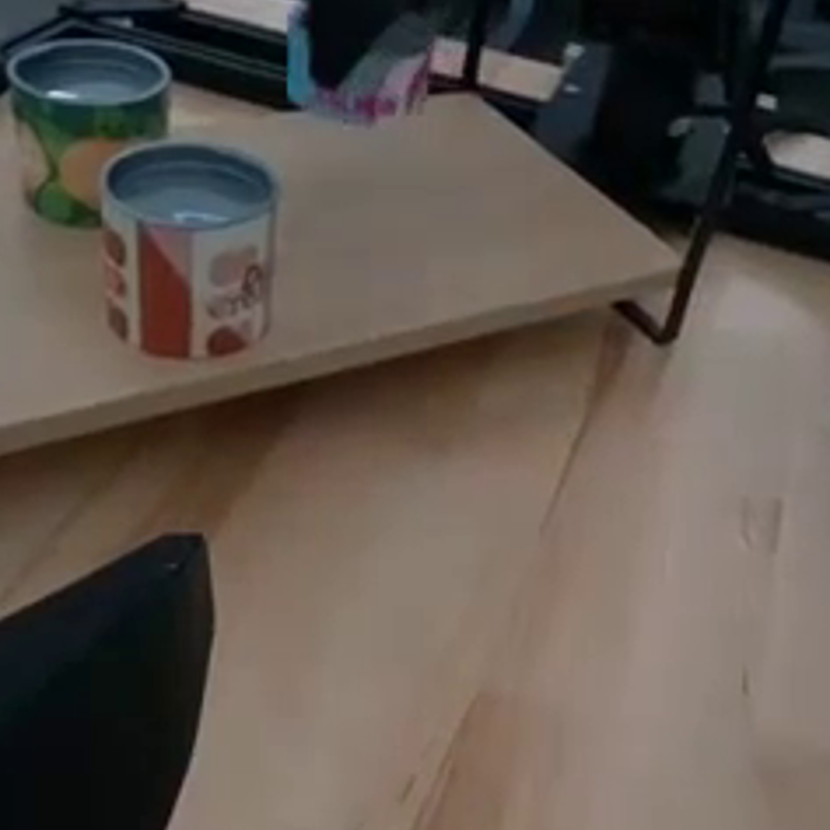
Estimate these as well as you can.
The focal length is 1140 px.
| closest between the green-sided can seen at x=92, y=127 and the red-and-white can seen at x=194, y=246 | The red-and-white can. |
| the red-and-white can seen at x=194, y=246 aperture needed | 59 millimetres. |
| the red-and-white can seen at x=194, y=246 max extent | 83 millimetres. |
